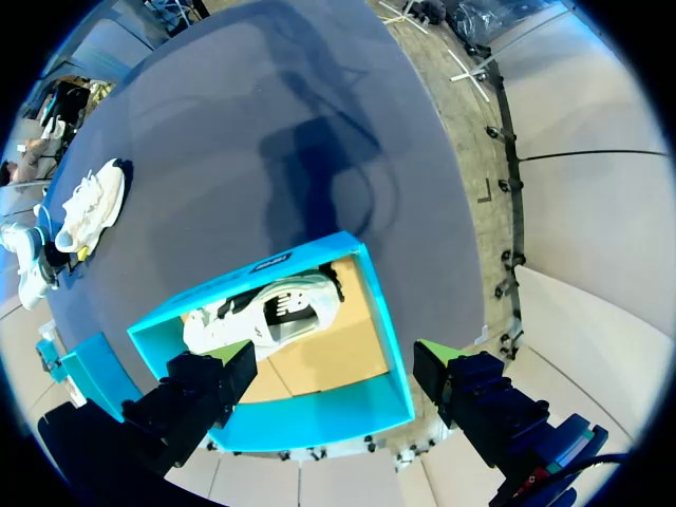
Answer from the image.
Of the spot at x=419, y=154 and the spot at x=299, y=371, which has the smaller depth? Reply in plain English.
Weighing the spot at x=419, y=154 against the spot at x=299, y=371 for camera distance, the nearer is the spot at x=419, y=154.
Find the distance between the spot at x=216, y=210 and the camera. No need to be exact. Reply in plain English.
The spot at x=216, y=210 appears at a camera distance of 13 in.
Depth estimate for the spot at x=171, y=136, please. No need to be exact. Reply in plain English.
In this image, the depth of the spot at x=171, y=136 is roughly 11 in.
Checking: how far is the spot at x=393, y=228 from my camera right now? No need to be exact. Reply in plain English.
Relative to the camera, the spot at x=393, y=228 sits at a depth of 14 in.
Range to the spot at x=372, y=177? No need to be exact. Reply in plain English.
The picture puts the spot at x=372, y=177 at a depth of 13 in.
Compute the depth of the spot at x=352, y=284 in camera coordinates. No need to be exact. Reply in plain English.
The z-distance from the camera to the spot at x=352, y=284 is 14 in.
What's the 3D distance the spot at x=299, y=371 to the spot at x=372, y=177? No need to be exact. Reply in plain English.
The distance of the spot at x=299, y=371 from the spot at x=372, y=177 is about 15 in.
